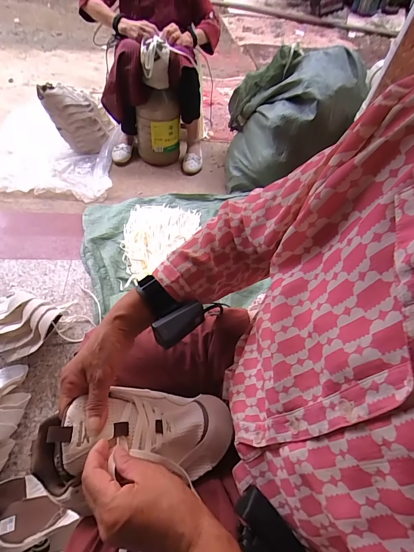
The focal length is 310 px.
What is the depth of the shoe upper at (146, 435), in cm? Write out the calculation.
Edges: (30, 471), (228, 409)
Physical span ≈ 25.9 cm
Span in the image = √((228 − 30)² + (471 − 409)²) = 207 px
Depth = focal length × physical span / span in the image = 310 × 25.9 / 207 = 38.8 cm
